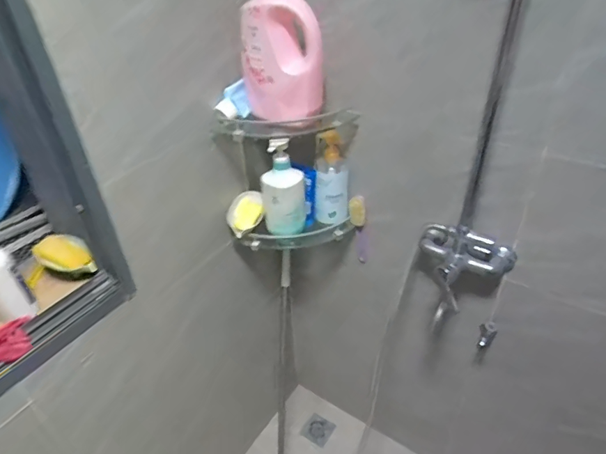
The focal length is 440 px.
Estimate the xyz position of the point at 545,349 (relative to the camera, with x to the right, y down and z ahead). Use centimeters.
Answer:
(56.5, 28.7, 102.7)

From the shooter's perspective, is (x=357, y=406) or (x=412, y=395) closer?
(x=412, y=395)

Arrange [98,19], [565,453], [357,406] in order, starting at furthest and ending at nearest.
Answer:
[357,406]
[565,453]
[98,19]

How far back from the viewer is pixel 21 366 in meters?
0.766

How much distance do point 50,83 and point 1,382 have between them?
509 millimetres

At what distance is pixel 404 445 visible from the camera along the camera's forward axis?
164.8 cm

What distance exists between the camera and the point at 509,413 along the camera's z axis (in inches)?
46.92

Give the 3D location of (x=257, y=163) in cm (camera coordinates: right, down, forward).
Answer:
(-10.5, -14.7, 101.4)

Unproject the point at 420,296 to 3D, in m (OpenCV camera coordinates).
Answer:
(0.329, 0.196, 1.232)

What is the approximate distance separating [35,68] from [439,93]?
676 millimetres

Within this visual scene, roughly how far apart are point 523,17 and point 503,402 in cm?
98.8

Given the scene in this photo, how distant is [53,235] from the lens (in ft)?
2.927

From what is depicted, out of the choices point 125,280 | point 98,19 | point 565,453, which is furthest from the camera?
point 565,453

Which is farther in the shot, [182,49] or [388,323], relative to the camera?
[388,323]

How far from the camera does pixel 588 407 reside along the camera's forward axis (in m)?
1.071

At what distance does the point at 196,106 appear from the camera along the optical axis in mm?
865

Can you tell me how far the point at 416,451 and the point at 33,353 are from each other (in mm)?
1383

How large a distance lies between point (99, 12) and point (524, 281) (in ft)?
3.112

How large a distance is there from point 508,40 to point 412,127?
34.1 cm

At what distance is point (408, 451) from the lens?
1.650 meters

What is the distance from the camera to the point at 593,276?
3.024 feet

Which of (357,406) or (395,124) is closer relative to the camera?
(395,124)

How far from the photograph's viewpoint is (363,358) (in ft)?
4.688
